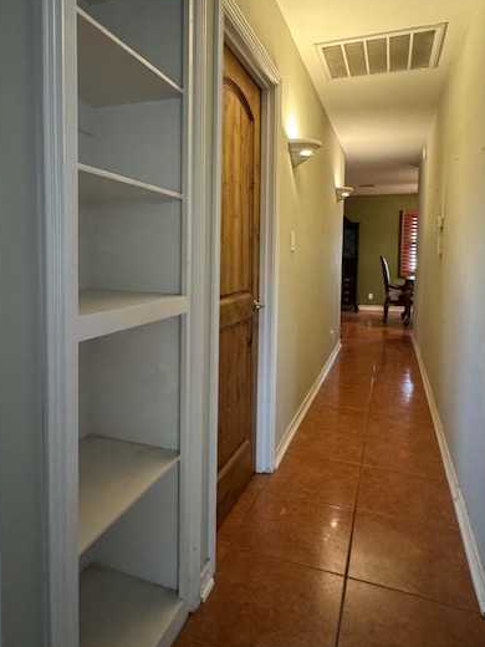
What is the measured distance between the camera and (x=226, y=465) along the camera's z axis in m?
2.12

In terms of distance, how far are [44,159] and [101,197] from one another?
0.56 meters

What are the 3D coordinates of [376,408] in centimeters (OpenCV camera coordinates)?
(103, 63, 357)

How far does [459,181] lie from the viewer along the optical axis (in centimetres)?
256

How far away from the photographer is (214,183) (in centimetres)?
150

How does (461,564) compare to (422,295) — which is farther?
(422,295)

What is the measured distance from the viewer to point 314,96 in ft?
10.8

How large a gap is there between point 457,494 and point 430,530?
0.30 metres

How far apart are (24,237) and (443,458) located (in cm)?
269

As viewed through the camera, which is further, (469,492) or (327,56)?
(327,56)

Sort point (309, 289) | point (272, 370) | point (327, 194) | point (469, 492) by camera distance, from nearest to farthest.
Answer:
point (469, 492) → point (272, 370) → point (309, 289) → point (327, 194)

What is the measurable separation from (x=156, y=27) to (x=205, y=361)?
110 centimetres

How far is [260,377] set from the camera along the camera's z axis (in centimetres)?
244

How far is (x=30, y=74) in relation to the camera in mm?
725

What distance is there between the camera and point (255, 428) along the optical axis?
250cm

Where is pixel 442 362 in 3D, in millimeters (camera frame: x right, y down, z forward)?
(1374, 244, 3170)

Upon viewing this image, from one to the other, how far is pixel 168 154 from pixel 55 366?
769 millimetres

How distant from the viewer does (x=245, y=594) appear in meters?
1.67

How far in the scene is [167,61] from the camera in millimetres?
1247

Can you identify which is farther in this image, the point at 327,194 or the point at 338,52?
the point at 327,194

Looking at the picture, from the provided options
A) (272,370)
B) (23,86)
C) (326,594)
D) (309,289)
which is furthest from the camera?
(309,289)

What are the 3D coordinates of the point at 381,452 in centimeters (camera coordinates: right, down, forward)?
(83, 76, 282)

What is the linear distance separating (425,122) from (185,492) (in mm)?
4213
